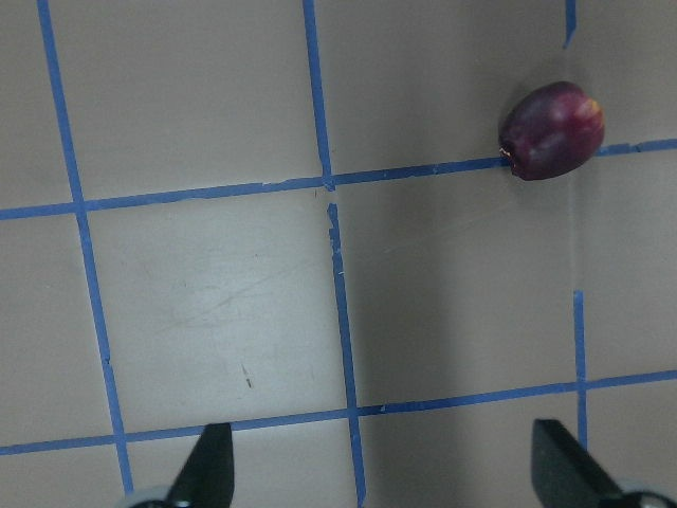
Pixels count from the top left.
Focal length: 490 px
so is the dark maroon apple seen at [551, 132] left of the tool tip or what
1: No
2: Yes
1
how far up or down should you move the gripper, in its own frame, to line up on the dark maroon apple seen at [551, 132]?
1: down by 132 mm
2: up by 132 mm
2
